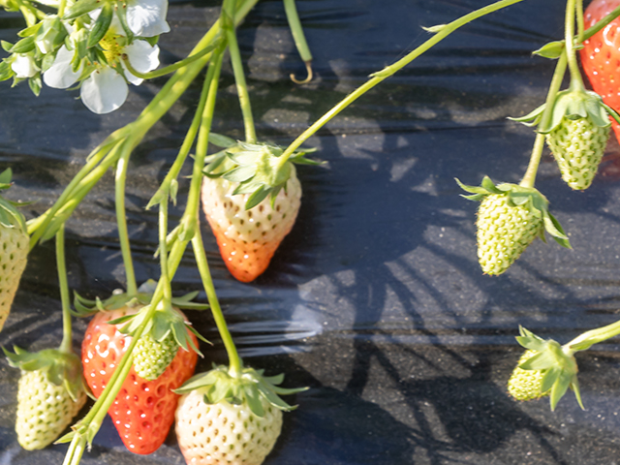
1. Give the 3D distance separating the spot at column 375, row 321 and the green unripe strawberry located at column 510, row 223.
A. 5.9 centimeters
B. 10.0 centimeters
A
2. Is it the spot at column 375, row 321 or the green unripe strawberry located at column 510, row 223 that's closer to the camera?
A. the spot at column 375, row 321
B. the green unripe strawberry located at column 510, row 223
B
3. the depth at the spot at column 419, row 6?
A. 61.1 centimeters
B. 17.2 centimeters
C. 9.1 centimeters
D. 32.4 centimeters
D
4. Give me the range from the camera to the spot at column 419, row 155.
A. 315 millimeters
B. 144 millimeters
A
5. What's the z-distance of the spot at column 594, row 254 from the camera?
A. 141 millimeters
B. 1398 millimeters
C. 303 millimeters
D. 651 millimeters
C
